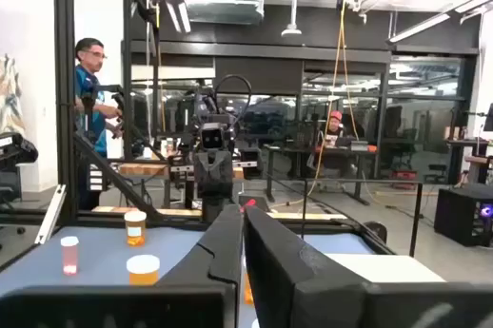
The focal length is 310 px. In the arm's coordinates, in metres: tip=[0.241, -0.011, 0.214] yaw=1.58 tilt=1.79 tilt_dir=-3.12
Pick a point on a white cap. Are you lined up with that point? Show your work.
White cap: pixel (141, 264)
Going straight down, the gripper lands: below the picture
Error right in the picture ≈ -0.113 m
Error up in the picture ≈ 0.313 m
Picture right, in the arm's axes = (cos(yaw), sin(yaw)) = (cos(1.58), sin(1.58)) = (-0.009, 1.000)
Picture up, in the arm's axes = (-sin(yaw), cos(yaw)) = (-1.000, -0.009)
Move = error right · picture right + error up · picture up = -0.113 · (-0.009, 1.000) + 0.313 · (-1.000, -0.009) = (-0.312, -0.116) m
Goal = tip + move = (0.241, -0.011) + (-0.312, -0.116) = (-0.071, -0.127) m
Length of the move = √((-0.312)² + (-0.116)²) = 0.333 m
Lined up (within 0.02 m)? 0.333 ≥ 0.02, so no
